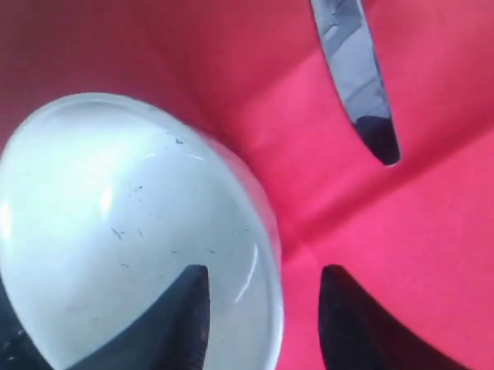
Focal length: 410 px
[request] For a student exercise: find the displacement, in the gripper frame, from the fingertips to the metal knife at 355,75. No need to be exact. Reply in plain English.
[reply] 3 cm to the right, 6 cm up and 5 cm forward in the gripper frame.
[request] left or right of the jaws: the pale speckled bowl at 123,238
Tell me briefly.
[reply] The answer is left.
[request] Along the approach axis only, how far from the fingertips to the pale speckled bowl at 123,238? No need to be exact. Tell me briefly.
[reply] The pale speckled bowl at 123,238: 7 cm.
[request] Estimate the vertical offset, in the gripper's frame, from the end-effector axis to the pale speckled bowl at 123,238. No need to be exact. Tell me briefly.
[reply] It's 2 cm down in the gripper's frame.
